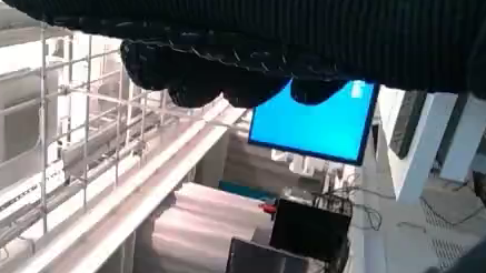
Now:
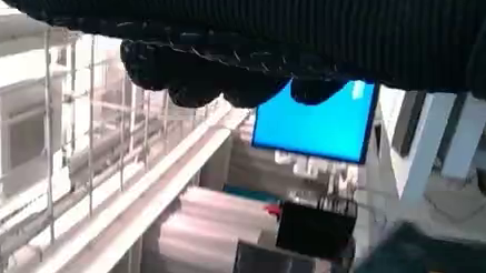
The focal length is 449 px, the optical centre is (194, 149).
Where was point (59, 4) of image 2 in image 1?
on the gripper
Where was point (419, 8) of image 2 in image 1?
on the gripper
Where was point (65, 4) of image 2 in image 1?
on the gripper
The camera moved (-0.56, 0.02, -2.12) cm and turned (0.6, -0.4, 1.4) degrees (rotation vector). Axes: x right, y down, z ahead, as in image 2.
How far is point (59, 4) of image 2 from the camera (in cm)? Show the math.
Match in image 1: it moves with the camera, so can't triangulate
Depth ~ 7.4 cm
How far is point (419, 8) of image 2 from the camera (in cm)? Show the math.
Match in image 1: it moves with the camera, so can't triangulate
Depth ~ 5.5 cm
